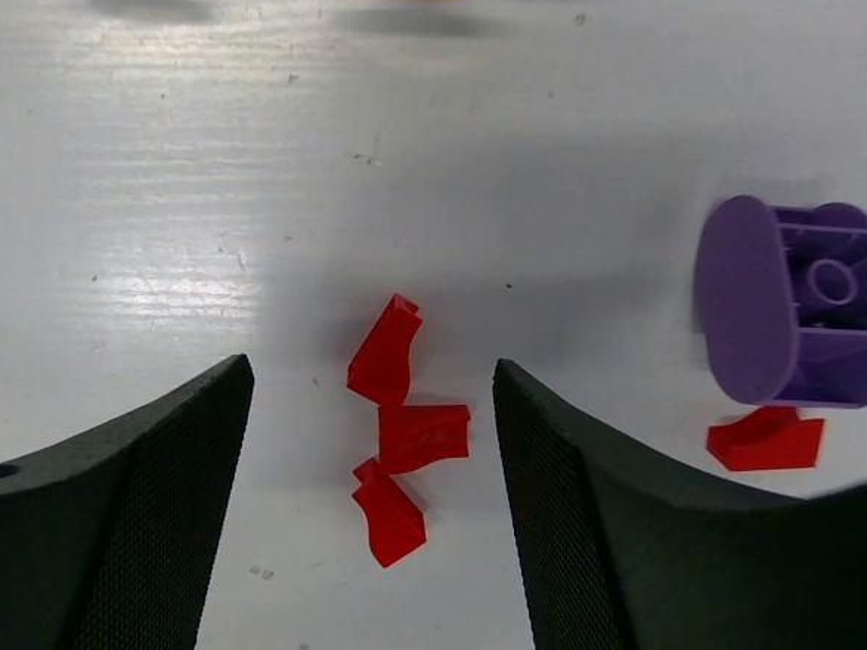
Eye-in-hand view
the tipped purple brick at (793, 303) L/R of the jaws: Right
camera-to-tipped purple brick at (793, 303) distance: 15 centimetres
